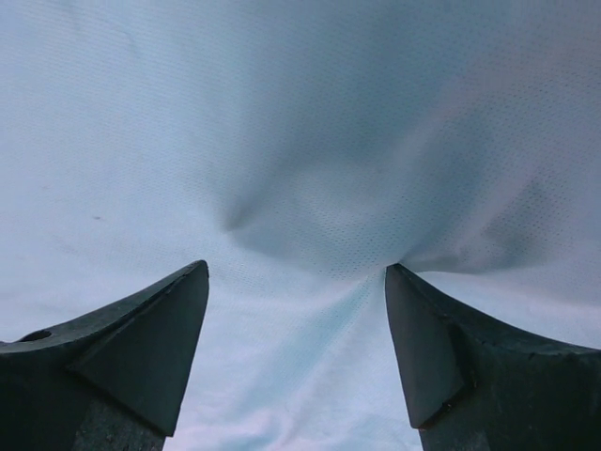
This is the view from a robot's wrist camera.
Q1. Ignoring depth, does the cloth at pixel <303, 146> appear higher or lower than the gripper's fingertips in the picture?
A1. The cloth at pixel <303, 146> is higher in the picture.

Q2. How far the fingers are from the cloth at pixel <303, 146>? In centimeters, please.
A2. Something like 5.0 cm.

